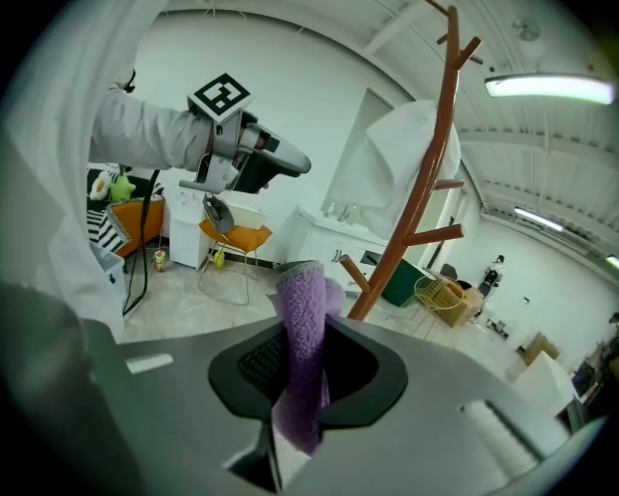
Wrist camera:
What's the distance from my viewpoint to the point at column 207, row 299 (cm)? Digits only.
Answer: 101.8
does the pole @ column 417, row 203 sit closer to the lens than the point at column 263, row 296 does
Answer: Yes
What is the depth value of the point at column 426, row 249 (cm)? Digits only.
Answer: 250.5
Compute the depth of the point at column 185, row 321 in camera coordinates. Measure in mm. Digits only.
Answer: 784
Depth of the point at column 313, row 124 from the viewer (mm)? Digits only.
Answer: 1207
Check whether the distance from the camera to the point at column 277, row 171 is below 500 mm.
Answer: Yes
